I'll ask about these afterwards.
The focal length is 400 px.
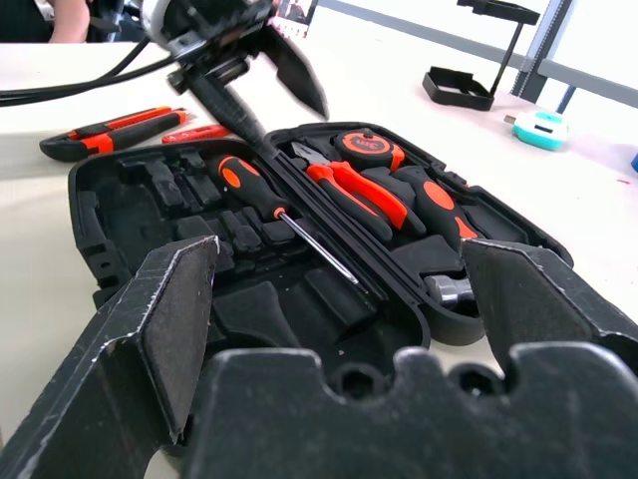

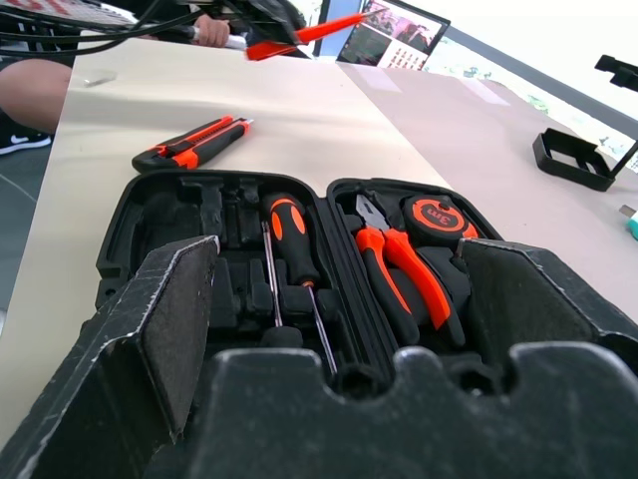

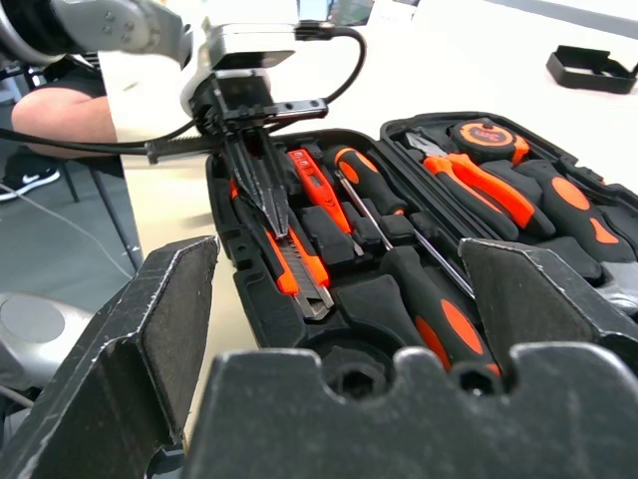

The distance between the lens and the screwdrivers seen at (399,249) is 23 centimeters.
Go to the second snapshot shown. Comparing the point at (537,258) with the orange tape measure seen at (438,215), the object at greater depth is the orange tape measure seen at (438,215).
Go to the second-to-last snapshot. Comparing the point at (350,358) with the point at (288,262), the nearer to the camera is the point at (350,358).
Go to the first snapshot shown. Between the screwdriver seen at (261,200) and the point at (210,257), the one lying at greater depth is the screwdriver seen at (261,200).
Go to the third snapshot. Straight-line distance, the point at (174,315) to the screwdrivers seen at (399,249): 18 centimeters.
